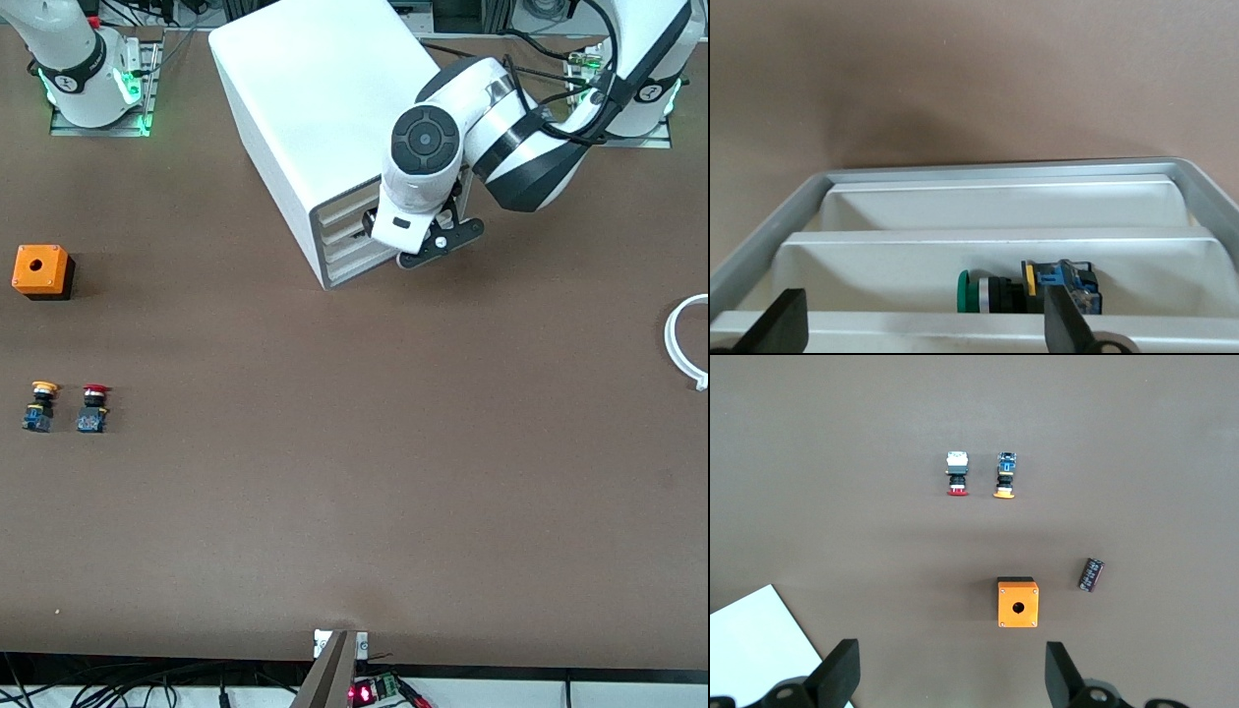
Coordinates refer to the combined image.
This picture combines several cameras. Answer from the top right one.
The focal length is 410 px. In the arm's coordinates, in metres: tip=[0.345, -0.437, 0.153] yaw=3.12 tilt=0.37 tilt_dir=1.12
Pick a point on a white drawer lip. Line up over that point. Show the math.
White drawer lip: at (931, 330)
Going straight down, the gripper lands at: (973, 139)
Offset right in the picture ≈ 0.000 m
Offset up in the picture ≈ -0.023 m
Picture right, in the arm's axes = (cos(yaw), sin(yaw)) = (cos(3.12), sin(3.12)) = (-1.000, 0.022)
Picture up, in the arm's axes = (-sin(yaw), cos(yaw)) = (-0.022, -1.000)
Move = offset right × picture right + offset up × picture up = 0.000 × (-1.000, 0.022) + (-0.023) × (-0.022, -1.000) = (0.001, 0.023) m
Target = tip + move = (0.345, -0.437) + (0.001, 0.023) = (0.346, -0.414) m
Length of the move = √(0.001² + 0.023²) = 0.023 m
Lined up before the move (within 0.02 m)? 0.023 ≥ 0.02, so no
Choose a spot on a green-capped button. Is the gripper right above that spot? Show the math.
Green-capped button: at (1025, 288)
Going straight down, the gripper lands at: (973, 139)
Offset right in the picture ≈ 0.042 m
Offset up in the picture ≈ -0.037 m
Picture right, in the arm's axes = (cos(yaw), sin(yaw)) = (cos(3.12), sin(3.12)) = (-1.000, 0.022)
Picture up, in the arm's axes = (-sin(yaw), cos(yaw)) = (-0.022, -1.000)
Move = offset right × picture right + offset up × picture up = 0.042 × (-1.000, 0.022) + (-0.037) × (-0.022, -1.000) = (-0.041, 0.038) m
Target = tip + move = (0.345, -0.437) + (-0.041, 0.038) = (0.304, -0.399) m
Length of the move = √((-0.041)² + 0.038²) = 0.056 m
Lined up (within 0.02 m)? 0.056 ≥ 0.02, so no
